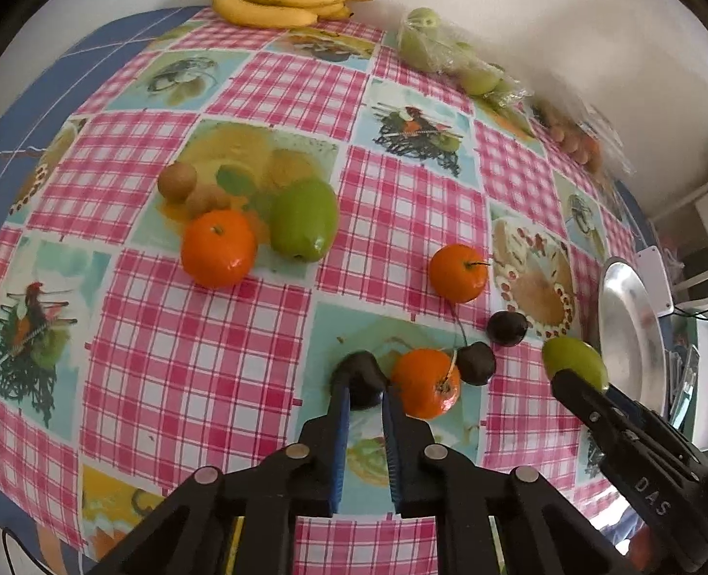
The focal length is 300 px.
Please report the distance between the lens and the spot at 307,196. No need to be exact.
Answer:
6 inches
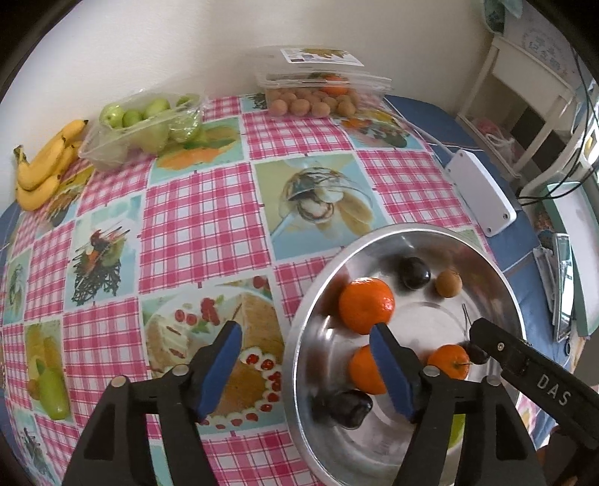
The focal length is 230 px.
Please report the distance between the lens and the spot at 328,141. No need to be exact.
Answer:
10 inches
